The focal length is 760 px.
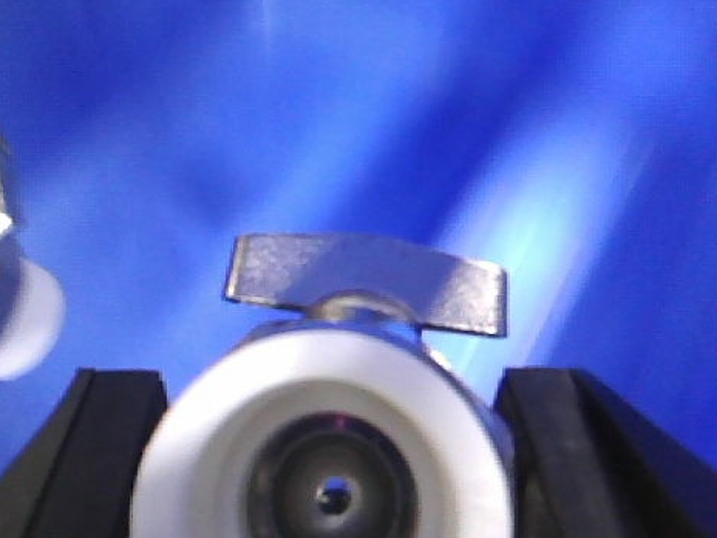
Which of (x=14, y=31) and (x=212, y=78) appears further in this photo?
(x=212, y=78)

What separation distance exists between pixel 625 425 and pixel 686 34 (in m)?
0.308

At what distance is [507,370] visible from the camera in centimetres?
10.6

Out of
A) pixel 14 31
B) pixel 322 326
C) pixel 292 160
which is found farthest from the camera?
pixel 292 160

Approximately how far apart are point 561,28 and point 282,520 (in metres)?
0.332

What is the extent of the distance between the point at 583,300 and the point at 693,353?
48 mm

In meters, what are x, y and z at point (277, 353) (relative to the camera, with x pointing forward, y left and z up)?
(0.090, 0.010, -0.010)

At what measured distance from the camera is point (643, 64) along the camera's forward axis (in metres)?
0.369

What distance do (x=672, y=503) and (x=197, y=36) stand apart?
365mm

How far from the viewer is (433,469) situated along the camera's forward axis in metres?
0.092

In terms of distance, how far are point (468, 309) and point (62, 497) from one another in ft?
0.238

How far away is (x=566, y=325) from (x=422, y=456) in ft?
0.856

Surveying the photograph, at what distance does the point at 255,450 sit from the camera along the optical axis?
9.4 cm

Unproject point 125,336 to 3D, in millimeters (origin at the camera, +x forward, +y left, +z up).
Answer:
(326, 99, -29)

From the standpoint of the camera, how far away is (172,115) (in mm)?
379

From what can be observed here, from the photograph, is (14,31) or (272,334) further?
(14,31)

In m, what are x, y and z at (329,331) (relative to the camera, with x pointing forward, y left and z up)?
(0.092, 0.003, -0.007)

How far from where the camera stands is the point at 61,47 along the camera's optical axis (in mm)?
350

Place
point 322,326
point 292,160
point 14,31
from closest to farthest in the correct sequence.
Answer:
point 322,326, point 14,31, point 292,160

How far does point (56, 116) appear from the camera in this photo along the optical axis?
35.5 centimetres

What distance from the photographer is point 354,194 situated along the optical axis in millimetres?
367

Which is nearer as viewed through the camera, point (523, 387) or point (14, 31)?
point (523, 387)

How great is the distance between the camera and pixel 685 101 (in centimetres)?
37.5
